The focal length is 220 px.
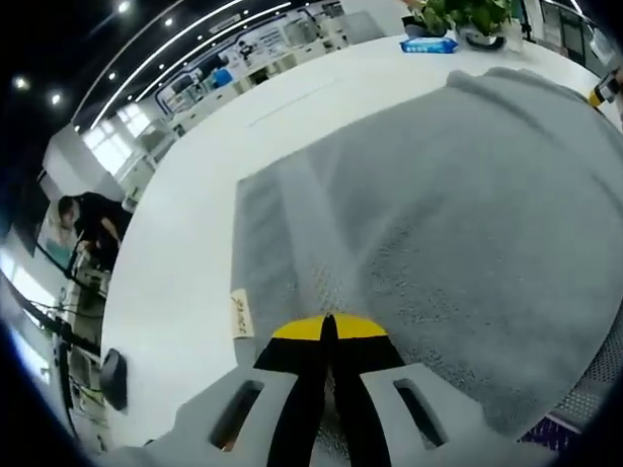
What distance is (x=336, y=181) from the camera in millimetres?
192

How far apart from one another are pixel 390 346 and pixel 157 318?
25.9 cm

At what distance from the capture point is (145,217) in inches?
16.78

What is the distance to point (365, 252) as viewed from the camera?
5.53 inches

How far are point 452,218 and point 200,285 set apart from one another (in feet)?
0.761

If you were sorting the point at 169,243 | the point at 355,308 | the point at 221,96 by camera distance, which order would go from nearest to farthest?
the point at 355,308
the point at 169,243
the point at 221,96

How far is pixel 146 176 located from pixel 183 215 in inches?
111.25

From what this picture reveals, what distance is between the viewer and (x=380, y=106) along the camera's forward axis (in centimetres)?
25.4

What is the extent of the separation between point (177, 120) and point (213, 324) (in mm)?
2753

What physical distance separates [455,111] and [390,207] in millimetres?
172

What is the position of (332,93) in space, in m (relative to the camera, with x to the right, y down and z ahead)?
(0.038, -0.271, 0.353)

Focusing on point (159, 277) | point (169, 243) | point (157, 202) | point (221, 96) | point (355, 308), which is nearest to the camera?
point (355, 308)

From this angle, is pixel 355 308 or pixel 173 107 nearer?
pixel 355 308

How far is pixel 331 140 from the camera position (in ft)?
0.790

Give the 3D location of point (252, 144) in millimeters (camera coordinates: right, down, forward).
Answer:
(-104, -153, 342)

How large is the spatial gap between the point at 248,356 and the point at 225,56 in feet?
20.376

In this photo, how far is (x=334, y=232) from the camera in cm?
16.0

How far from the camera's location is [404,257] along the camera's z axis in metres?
0.127

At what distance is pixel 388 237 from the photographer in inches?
5.50

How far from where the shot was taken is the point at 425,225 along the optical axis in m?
0.133

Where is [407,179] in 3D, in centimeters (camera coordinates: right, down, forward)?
(7.9, -4.4, 16.0)

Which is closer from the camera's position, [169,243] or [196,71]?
[169,243]

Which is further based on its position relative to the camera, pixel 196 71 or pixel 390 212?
pixel 196 71
